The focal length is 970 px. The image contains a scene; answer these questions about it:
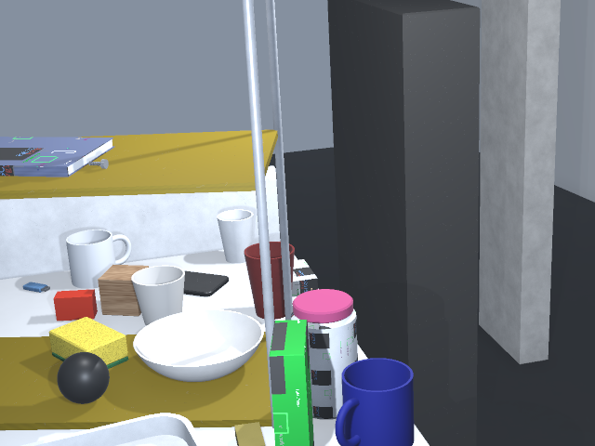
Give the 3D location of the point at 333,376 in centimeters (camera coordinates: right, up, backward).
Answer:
(4.4, -18.9, -119.4)

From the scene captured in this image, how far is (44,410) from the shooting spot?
125.9 cm

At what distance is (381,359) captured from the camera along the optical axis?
3.867 feet

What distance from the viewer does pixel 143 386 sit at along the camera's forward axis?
1305mm

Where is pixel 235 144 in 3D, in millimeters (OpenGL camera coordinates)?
(-81, 103, -1276)

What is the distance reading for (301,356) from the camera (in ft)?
3.290

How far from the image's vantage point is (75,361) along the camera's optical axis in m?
1.244

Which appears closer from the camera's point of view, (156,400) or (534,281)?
(156,400)

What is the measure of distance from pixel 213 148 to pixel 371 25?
4.117ft

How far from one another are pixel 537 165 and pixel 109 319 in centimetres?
190.2

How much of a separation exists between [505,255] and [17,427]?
233.0cm

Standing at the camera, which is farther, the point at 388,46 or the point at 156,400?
the point at 388,46

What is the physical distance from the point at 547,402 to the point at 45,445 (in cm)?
222.1

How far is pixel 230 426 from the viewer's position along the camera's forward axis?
121.4 centimetres

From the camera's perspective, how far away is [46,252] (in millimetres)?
1833

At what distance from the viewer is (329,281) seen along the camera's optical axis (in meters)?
4.095

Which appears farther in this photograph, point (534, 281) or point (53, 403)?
point (534, 281)
